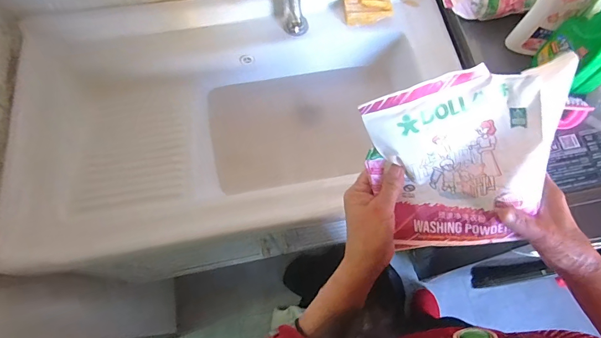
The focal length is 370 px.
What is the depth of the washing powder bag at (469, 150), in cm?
38.6
